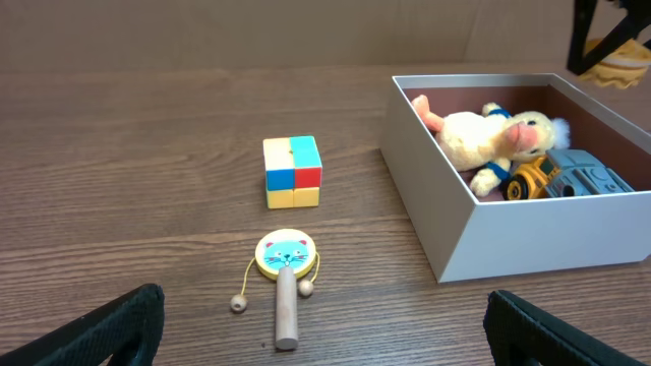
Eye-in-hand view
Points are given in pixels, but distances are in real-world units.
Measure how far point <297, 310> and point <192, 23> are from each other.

Approx. 46.9 centimeters.

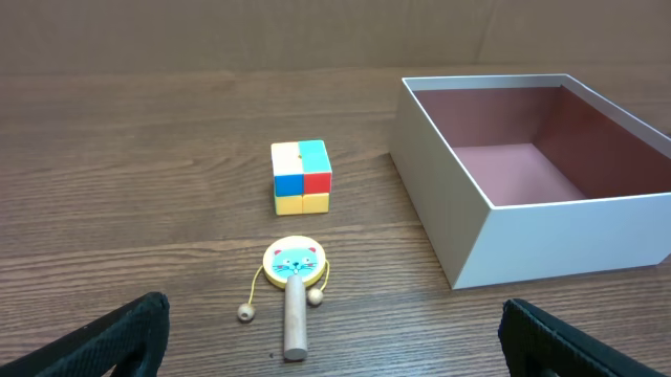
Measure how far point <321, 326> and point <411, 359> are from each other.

Approx. 6.5 centimeters.

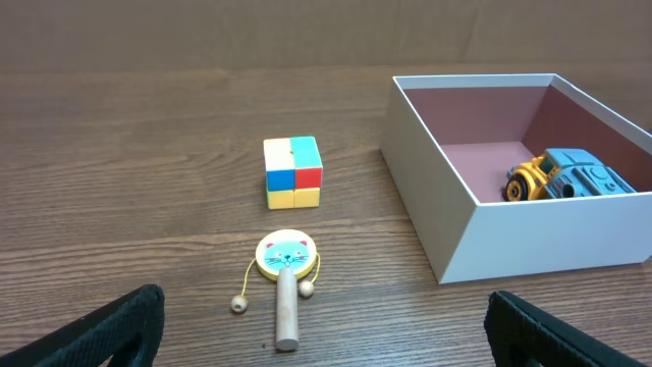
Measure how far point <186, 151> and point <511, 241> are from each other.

Approx. 34.0 centimeters.

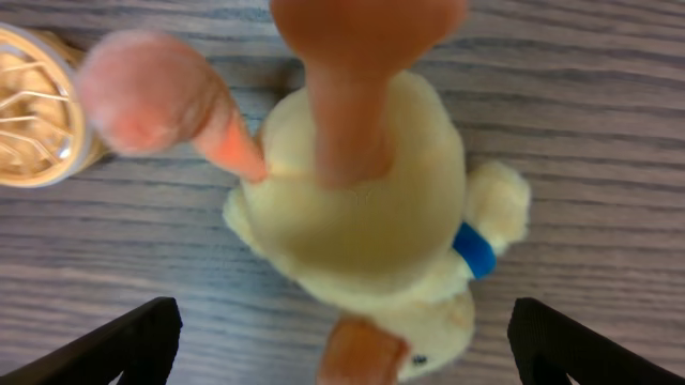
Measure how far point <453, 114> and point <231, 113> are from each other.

Approx. 9.0 centimeters.

